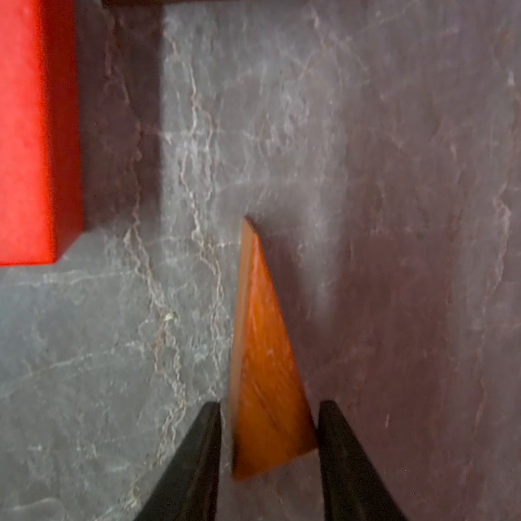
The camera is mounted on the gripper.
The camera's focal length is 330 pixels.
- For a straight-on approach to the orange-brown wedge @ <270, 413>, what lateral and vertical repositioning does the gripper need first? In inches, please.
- right: 0.1 in, then up: 0.5 in
